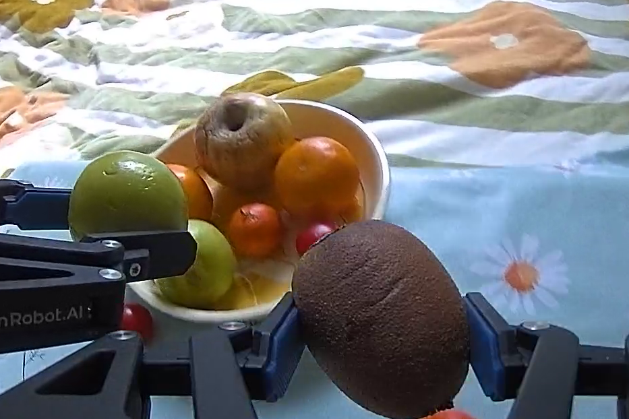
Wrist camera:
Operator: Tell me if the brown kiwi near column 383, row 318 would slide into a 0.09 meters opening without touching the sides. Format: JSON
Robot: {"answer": true}
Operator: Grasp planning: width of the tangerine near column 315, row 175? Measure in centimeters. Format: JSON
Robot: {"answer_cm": 5.6}
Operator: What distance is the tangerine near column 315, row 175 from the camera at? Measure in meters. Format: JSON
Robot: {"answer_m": 0.321}
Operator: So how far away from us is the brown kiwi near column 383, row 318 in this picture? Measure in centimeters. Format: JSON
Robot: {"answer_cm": 11.9}
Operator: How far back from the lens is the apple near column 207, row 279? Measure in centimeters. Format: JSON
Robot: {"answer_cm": 28.4}
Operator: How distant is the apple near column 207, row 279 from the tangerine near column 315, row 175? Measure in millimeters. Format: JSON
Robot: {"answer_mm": 95}
